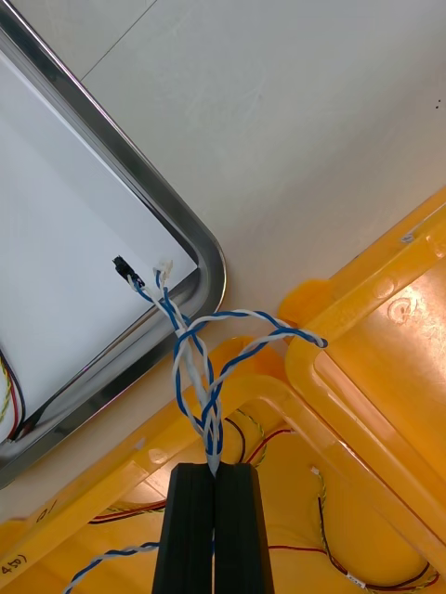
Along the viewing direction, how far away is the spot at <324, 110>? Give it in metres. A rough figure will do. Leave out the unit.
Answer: 0.21
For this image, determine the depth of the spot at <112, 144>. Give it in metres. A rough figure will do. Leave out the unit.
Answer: 0.18
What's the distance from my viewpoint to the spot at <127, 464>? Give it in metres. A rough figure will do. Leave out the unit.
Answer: 0.20
